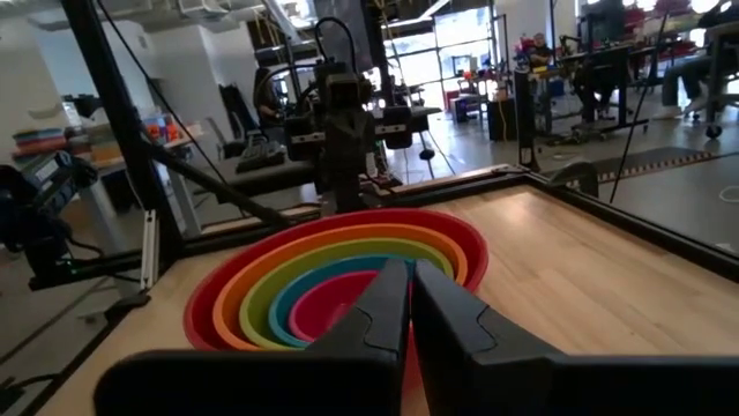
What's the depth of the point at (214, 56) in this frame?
4.72 meters.
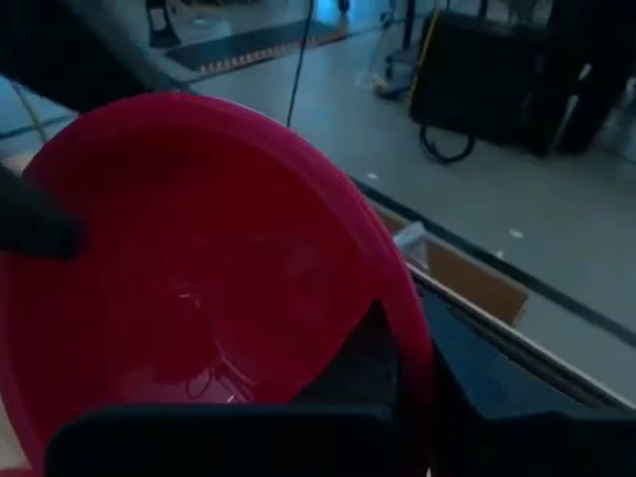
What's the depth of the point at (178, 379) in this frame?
0.14 meters.
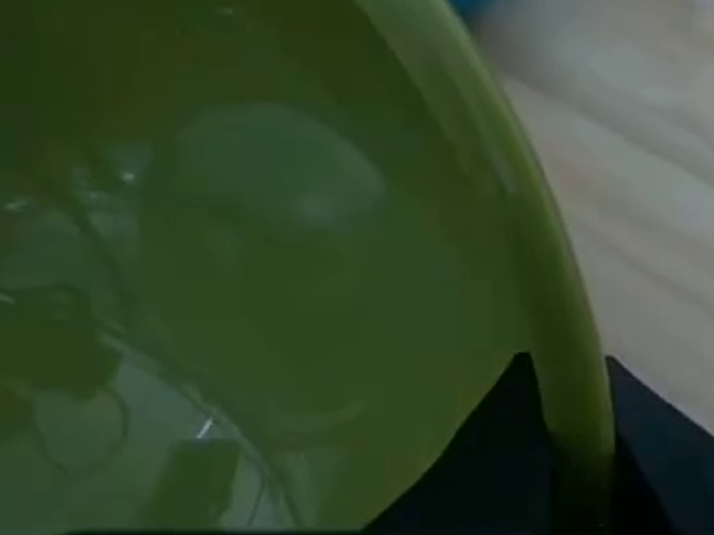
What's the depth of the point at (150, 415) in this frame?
0.16 meters.
